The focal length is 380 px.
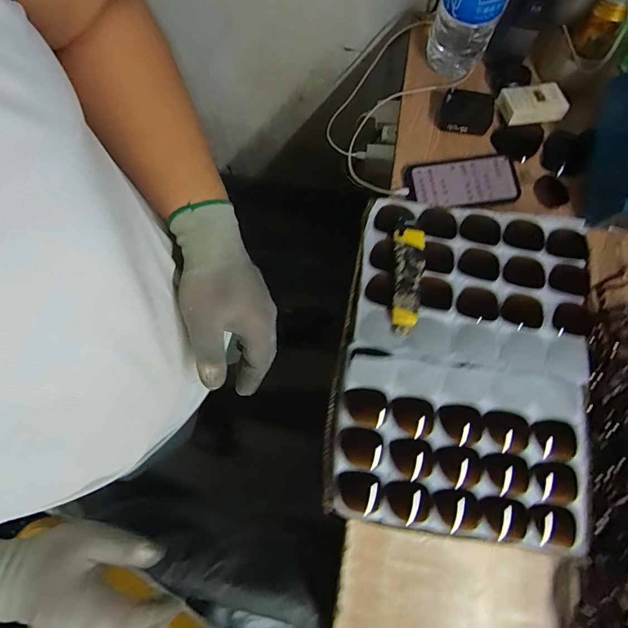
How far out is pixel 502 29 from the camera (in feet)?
1.898

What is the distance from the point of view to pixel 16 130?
169 millimetres

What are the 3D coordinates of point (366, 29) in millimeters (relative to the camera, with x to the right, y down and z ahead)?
(100, -545, 720)

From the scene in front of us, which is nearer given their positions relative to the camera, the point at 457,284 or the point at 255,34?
the point at 457,284

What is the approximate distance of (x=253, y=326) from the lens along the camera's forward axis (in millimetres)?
320

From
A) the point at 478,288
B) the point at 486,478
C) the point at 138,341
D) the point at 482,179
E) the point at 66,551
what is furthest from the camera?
the point at 482,179

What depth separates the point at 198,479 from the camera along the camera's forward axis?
3.926 feet

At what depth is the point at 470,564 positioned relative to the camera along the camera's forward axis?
0.477 meters

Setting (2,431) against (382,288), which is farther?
(382,288)

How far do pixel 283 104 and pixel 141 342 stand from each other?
912 millimetres

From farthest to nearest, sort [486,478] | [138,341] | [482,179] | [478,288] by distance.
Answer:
[482,179], [478,288], [486,478], [138,341]

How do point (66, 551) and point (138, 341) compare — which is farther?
point (66, 551)

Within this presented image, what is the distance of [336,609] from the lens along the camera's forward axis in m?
0.473

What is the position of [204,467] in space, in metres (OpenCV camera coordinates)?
(-0.358, 0.502, 1.232)

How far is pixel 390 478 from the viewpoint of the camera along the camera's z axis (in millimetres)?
447

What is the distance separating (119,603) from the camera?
31.3 centimetres

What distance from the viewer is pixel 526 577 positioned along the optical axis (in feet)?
1.541

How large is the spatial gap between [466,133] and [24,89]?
0.605 meters

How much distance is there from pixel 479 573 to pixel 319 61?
98.3 centimetres

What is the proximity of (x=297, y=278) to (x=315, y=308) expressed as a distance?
129mm

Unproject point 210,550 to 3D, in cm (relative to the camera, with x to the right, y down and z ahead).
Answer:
(-15.6, 35.8, 56.8)

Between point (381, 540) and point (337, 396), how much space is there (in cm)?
19.2

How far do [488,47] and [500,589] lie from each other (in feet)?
2.597
